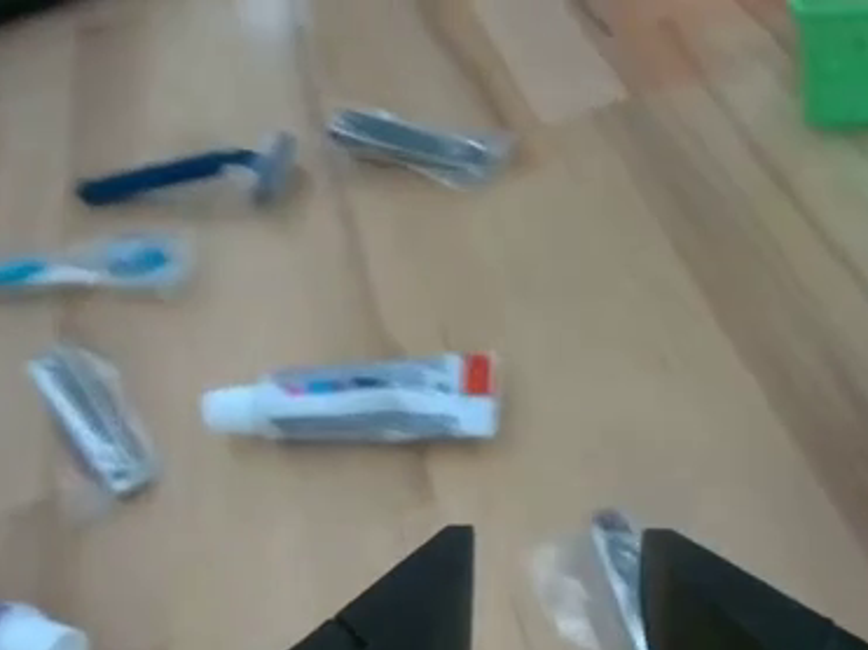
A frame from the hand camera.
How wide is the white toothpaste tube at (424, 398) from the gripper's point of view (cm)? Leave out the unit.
2.5
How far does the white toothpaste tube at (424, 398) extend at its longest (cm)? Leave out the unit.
10.1
